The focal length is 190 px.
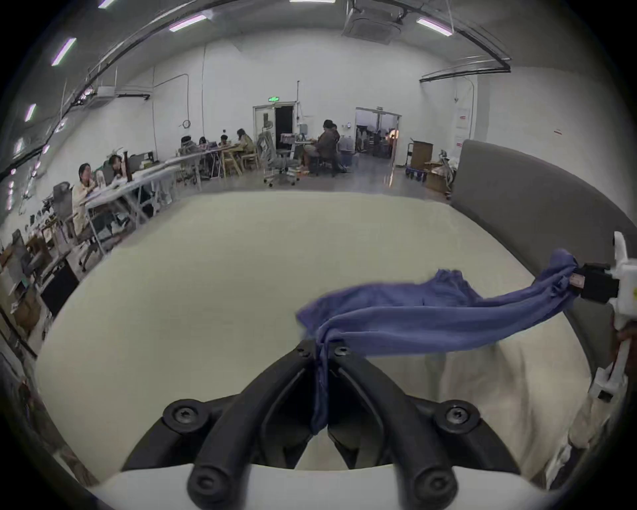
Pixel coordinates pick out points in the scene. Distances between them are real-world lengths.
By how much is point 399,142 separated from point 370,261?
752.3 cm

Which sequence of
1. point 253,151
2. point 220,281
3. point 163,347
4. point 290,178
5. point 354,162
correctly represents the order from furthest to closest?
point 354,162 > point 253,151 > point 290,178 > point 220,281 > point 163,347

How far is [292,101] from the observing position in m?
4.948

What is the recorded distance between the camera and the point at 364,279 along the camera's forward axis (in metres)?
0.483

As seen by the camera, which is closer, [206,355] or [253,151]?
[206,355]

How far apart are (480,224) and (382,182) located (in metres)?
3.580

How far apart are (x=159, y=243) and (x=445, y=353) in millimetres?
971

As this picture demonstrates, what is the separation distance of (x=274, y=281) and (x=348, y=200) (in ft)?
2.435

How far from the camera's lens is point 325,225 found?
29.41 inches

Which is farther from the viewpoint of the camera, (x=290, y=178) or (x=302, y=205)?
(x=290, y=178)

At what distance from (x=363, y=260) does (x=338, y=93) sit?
23.184ft

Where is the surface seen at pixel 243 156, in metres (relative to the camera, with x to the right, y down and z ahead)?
(-2.017, -2.649, 4.321)

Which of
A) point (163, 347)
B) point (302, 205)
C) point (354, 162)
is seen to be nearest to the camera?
point (163, 347)

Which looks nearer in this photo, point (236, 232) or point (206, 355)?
point (206, 355)

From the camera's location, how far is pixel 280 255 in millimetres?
564

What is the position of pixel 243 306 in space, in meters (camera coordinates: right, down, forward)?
(-0.171, 0.114, 0.395)

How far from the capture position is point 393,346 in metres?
0.224

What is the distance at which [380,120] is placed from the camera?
18.102 ft

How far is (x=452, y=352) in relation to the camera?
9.21 inches

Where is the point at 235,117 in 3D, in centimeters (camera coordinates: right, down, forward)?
(-290.0, -481.6, 502.4)

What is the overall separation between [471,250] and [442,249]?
0.175 meters

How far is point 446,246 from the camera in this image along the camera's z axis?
2.127ft

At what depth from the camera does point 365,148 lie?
614.4 centimetres
